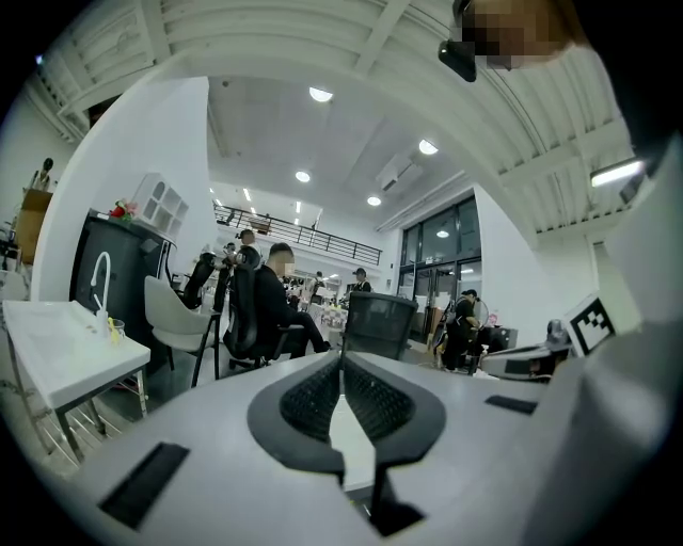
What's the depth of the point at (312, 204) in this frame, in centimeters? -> 680.9 centimeters
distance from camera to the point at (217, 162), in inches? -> 194.9 inches
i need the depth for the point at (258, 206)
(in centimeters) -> 651.8 centimeters
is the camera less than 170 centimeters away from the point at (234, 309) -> yes
